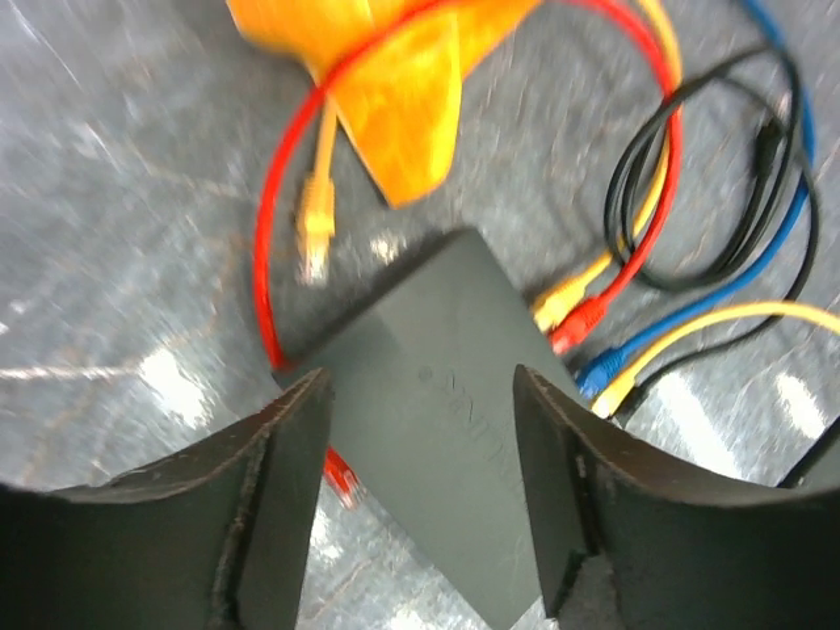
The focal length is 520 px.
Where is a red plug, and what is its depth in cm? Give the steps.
Location: (591, 311)
Edge pixels: (553, 349), (603, 300)
Size in pixels = √((603 − 553)² + (349 − 300)²) = 70 px
Real size ≈ 3.4 cm
Depth = focal length × real size / size in pixels = 520 × 3.4 / 70 = 25.3 cm
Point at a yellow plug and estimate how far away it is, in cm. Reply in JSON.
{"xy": [565, 295], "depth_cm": 23.9}
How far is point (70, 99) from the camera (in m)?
0.185
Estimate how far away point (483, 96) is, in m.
0.237
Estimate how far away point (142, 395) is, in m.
0.201
